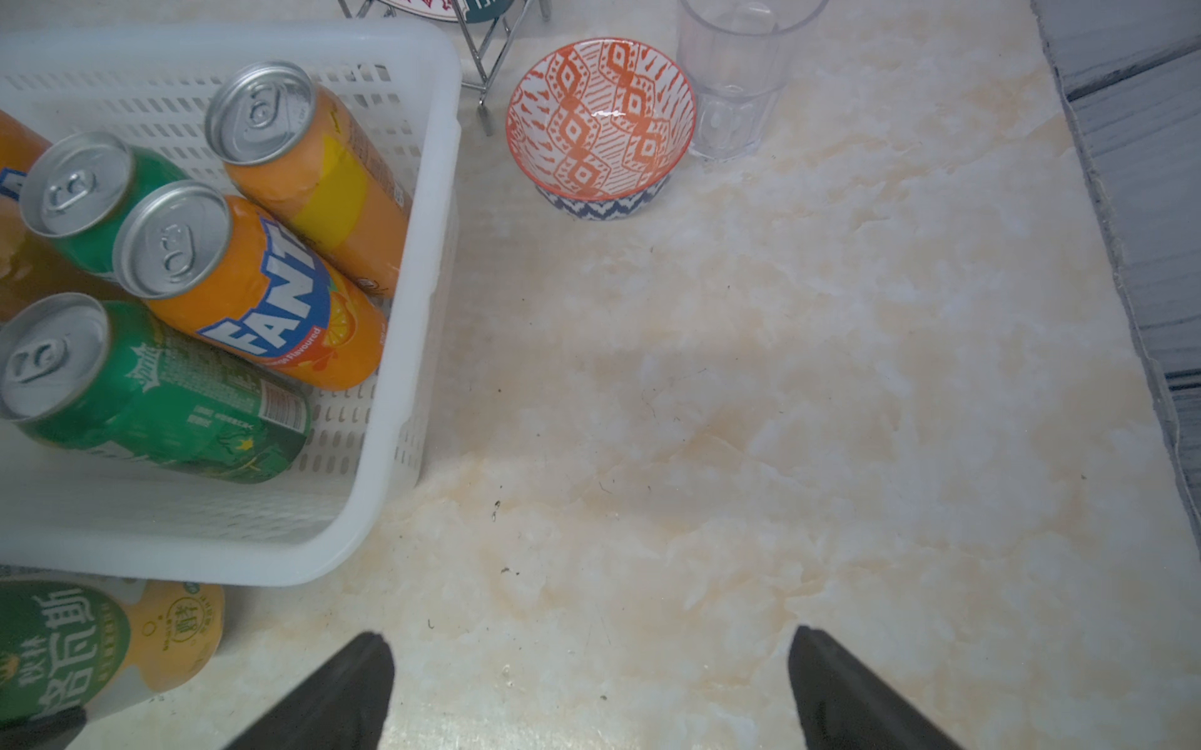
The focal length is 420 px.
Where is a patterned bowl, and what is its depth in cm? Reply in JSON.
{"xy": [602, 107], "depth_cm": 29.6}
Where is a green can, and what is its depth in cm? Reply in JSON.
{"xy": [94, 175], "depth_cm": 19.0}
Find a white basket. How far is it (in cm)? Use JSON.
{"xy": [160, 527], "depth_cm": 17.7}
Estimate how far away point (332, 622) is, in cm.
24.7
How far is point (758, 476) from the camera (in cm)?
24.7
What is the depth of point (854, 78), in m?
0.311
